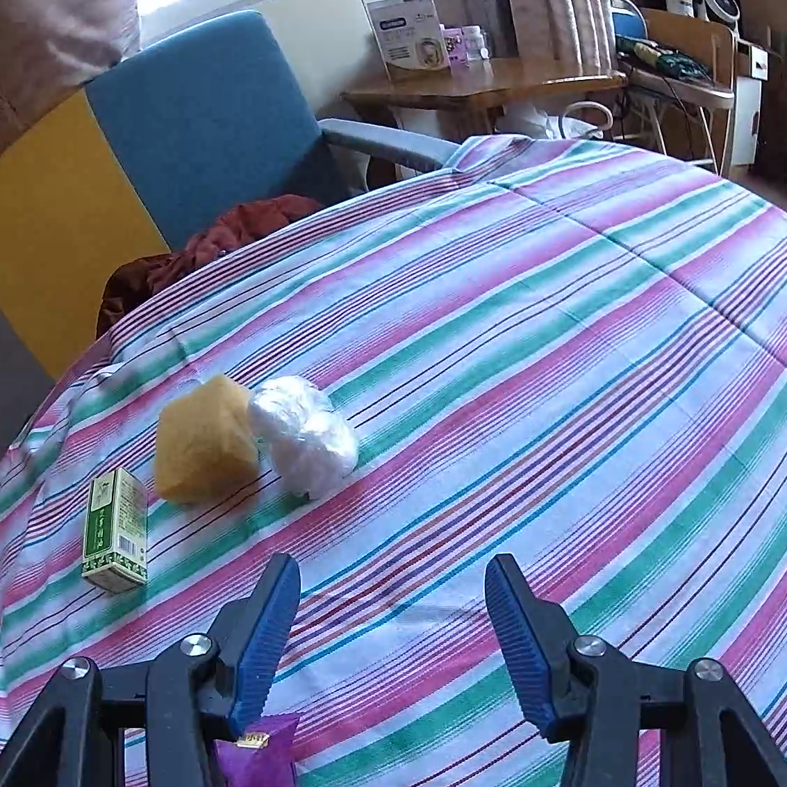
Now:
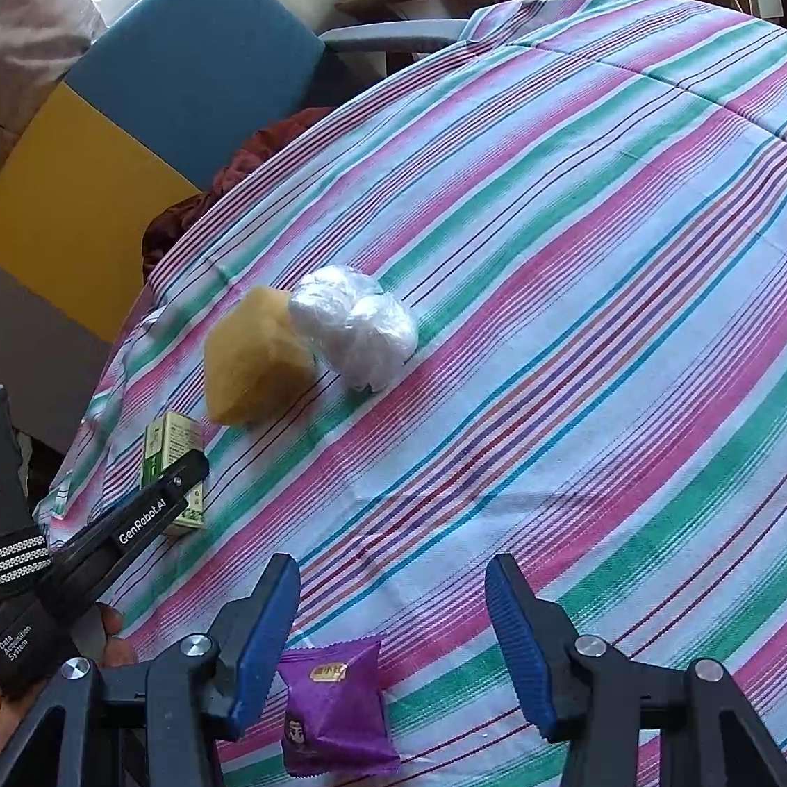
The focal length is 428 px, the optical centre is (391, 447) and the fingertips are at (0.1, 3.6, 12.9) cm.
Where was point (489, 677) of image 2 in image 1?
[395, 756]
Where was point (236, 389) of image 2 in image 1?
[187, 468]
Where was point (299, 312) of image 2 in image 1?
[258, 416]
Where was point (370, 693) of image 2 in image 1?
[286, 763]
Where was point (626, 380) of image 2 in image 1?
[534, 521]
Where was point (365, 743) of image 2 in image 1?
out of view
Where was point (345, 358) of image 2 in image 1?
[292, 465]
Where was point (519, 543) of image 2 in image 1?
[427, 646]
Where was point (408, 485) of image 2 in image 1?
[332, 586]
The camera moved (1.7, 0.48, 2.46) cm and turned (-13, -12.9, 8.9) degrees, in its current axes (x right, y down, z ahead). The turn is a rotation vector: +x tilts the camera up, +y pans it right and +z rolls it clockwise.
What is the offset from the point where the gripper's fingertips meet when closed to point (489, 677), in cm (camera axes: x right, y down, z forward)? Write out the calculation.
In image 1: (395, 756)
Lens distortion: too large to triangulate
Estimated depth: about 13.4 cm
Right of the camera: about 3.5 cm
Down from the camera: about 8.2 cm
Offset = (right, down, depth) - fingertips = (3.5, 8.2, 13.4) - (0.1, 3.6, 12.9) = (3.4, 4.6, 0.5) cm
Between the fingers? no
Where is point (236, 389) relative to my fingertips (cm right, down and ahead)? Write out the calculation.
In image 1: (187, 468)
Lens distortion: too large to triangulate
Estimated depth: about 20.6 cm
Right of the camera: about -7.9 cm
Down from the camera: about -3.0 cm
Offset = (right, down, depth) - fingertips = (-7.9, -3.0, 20.6) - (0.1, 3.6, 12.9) = (-8.0, -6.6, 7.7) cm
Between the fingers? no
